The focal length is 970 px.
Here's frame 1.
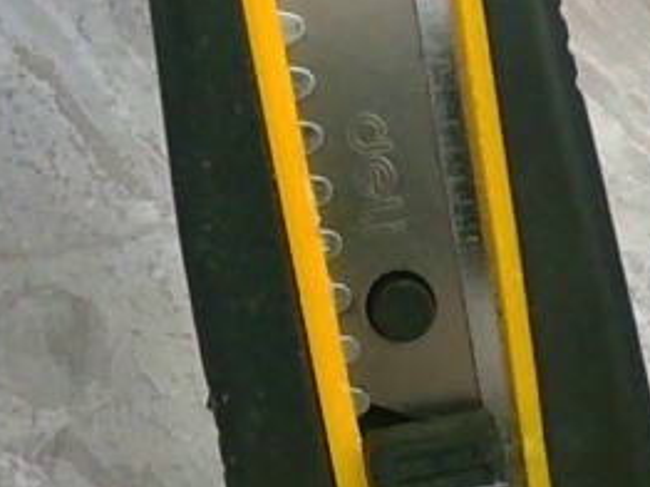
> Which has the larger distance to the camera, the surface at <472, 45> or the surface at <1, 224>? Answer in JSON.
{"estimate": "surface at <1, 224>"}
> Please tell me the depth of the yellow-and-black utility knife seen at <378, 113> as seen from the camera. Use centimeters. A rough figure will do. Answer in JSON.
{"estimate_cm": 8}
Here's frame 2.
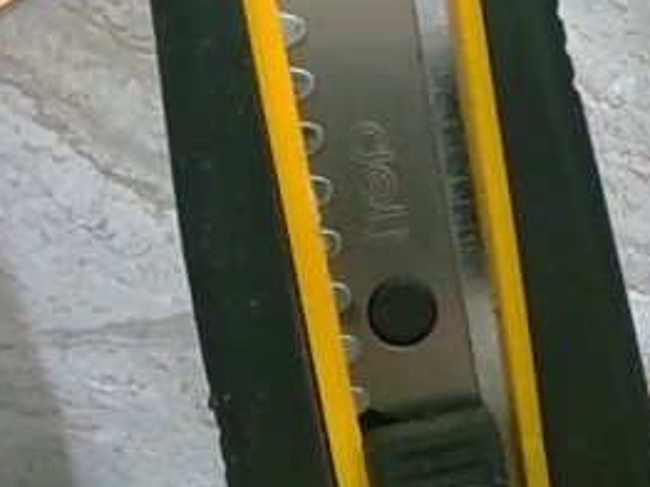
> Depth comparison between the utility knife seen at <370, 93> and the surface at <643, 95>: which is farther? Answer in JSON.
{"estimate": "surface at <643, 95>"}
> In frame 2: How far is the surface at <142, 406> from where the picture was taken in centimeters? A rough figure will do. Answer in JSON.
{"estimate_cm": 24}
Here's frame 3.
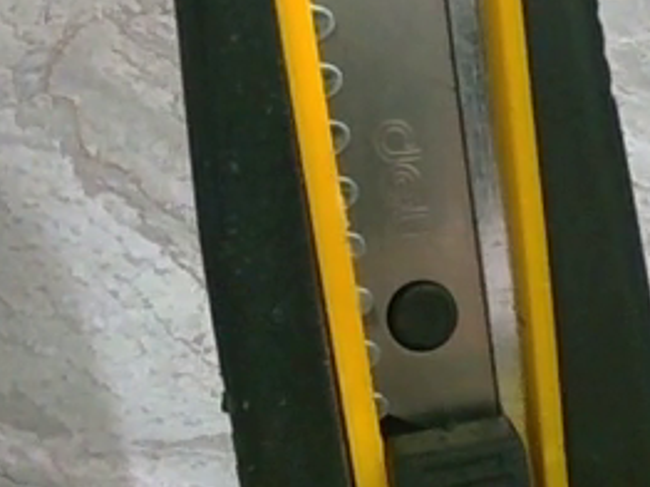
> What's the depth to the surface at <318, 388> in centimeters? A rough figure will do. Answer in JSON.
{"estimate_cm": 7}
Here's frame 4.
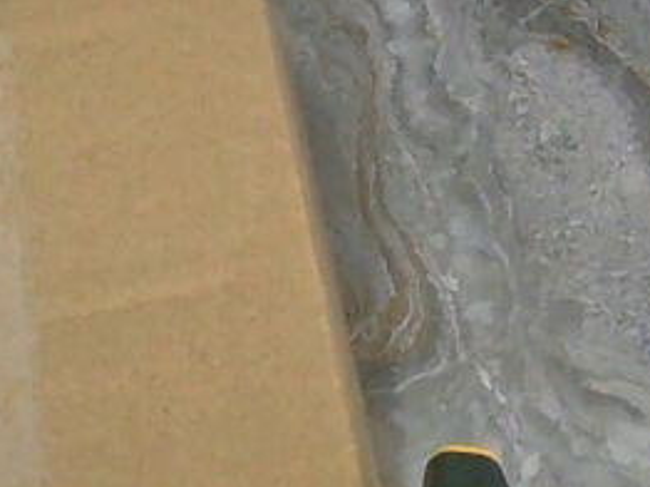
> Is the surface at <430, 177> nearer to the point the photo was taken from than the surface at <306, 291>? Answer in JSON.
{"estimate": false}
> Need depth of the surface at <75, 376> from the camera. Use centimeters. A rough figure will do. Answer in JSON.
{"estimate_cm": 15}
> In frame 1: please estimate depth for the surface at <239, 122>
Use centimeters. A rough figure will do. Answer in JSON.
{"estimate_cm": 7}
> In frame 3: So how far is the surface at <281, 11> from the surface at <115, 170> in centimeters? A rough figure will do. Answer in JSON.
{"estimate_cm": 17}
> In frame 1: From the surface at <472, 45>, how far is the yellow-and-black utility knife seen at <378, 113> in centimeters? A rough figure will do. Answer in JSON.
{"estimate_cm": 1}
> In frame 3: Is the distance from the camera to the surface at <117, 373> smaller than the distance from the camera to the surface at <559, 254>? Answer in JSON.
{"estimate": false}
